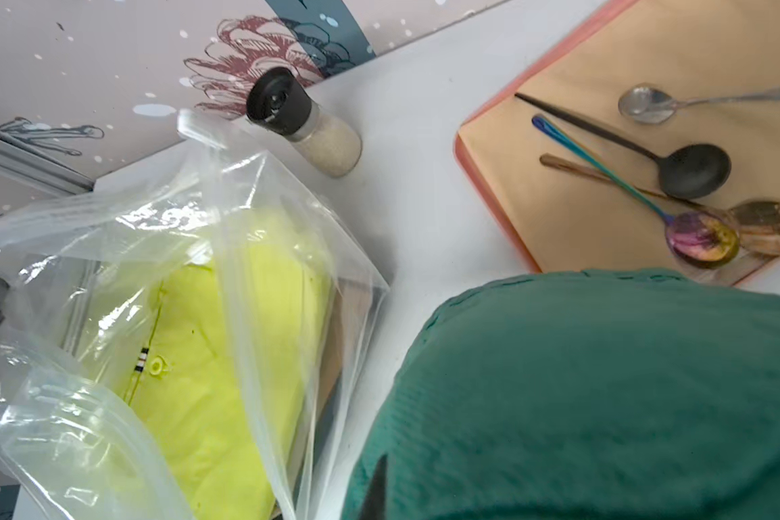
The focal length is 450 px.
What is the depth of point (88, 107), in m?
0.711
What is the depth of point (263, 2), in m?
0.576
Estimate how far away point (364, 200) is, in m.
0.526
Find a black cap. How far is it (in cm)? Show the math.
Location: (279, 100)
Opposite edges: (256, 81), (301, 126)
Size in pixels = sqrt((301 - 256)^2 + (126 - 81)^2) = 64 px
Real size ≈ 6.9 cm
Depth = focal length * real size / size in pixels = 450 * 6.9 / 64 = 48.5 cm
